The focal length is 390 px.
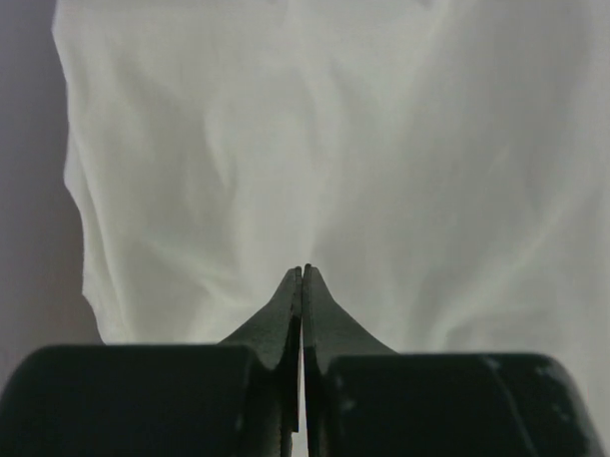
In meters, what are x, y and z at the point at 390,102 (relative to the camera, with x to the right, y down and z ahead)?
(0.036, -0.054, 0.165)

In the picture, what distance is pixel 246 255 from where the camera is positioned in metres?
0.182

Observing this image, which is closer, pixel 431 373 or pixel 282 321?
pixel 431 373

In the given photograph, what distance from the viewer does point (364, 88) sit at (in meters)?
0.166

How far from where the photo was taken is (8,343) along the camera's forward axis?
0.185 metres

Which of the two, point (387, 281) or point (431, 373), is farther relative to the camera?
point (387, 281)

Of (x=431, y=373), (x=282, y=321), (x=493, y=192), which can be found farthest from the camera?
(x=493, y=192)

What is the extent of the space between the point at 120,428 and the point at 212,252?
0.157 meters

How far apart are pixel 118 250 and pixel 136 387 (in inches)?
6.81

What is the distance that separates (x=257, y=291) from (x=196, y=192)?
0.178 feet

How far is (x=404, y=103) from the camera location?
16.5 cm

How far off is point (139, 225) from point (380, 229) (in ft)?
0.371

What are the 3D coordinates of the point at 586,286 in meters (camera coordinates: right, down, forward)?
(0.117, 0.024, 0.160)

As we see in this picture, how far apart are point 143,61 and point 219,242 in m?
0.090

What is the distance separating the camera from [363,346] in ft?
0.255

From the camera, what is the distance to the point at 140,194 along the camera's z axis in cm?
18.5

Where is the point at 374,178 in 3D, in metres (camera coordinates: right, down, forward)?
(0.030, -0.022, 0.169)

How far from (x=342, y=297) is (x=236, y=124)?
9.2cm

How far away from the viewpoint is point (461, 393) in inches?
1.25

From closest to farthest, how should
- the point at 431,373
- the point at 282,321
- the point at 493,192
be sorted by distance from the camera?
1. the point at 431,373
2. the point at 282,321
3. the point at 493,192

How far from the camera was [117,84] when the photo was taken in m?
0.180

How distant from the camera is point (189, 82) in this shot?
0.177 m
